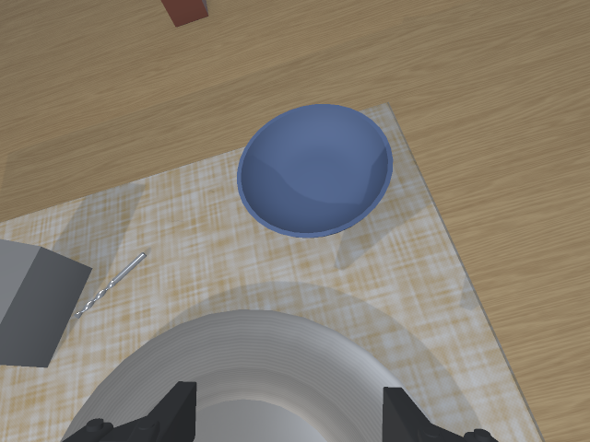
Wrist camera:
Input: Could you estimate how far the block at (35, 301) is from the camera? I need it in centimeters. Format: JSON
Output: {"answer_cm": 22.1}
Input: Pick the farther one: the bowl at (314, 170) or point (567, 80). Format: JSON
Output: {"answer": "point (567, 80)"}
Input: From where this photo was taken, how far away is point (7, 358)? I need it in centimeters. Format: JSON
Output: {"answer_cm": 20.8}
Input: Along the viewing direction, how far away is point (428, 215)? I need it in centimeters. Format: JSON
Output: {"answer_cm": 22.5}
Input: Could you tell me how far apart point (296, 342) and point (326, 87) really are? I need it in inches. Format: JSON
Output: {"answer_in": 50.2}
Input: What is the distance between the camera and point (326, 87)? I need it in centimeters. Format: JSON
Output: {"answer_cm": 133.2}
